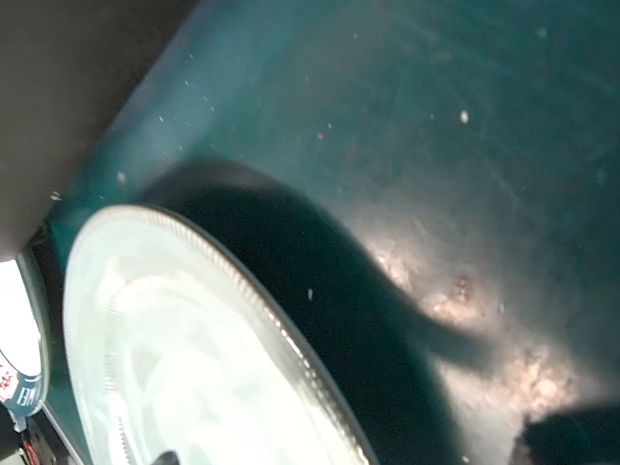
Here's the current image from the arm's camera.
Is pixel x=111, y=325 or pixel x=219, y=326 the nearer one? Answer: pixel x=219, y=326
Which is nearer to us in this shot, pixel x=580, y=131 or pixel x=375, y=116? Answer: pixel x=580, y=131
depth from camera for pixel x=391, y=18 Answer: 91 millimeters
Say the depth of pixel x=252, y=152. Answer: 131 millimeters
